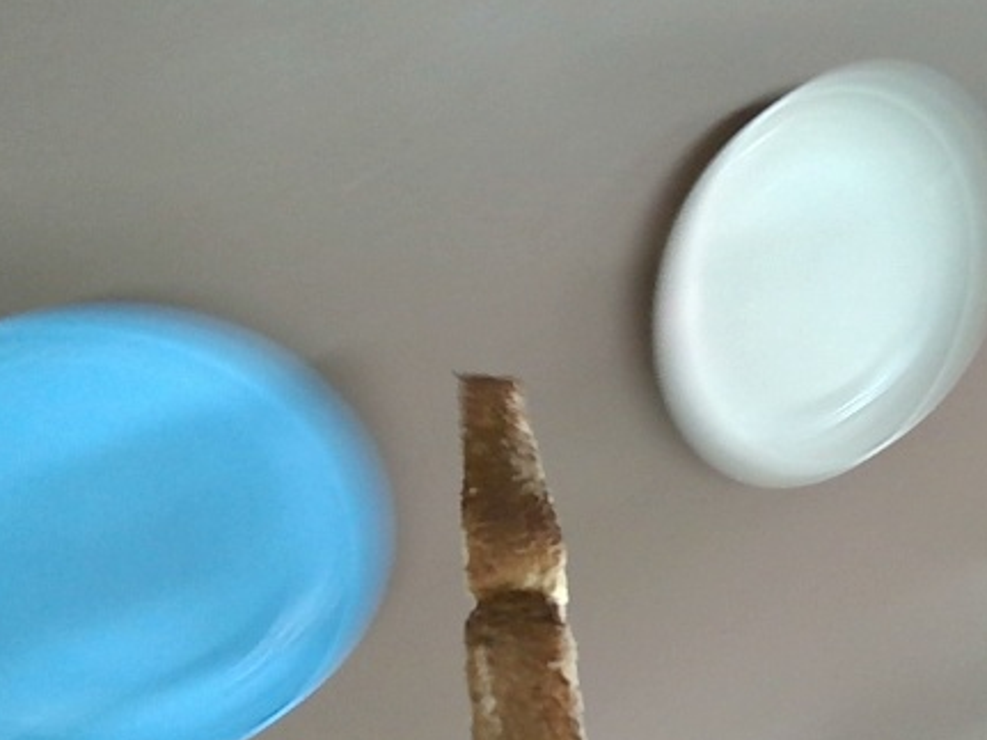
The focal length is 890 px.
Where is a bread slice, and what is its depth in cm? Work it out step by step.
Location: (530, 736)
Endpoints: (465, 628), (565, 617)
Size in the image = √((565 - 465)² + (628 - 617)²) = 101 px
Real size ≈ 1.6 cm
Distance from the camera = focal length · real size / size in the image = 890 · 1.6 / 101 = 14.1 cm
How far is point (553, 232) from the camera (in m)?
0.395
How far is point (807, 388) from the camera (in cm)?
47.8
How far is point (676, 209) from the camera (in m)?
0.417
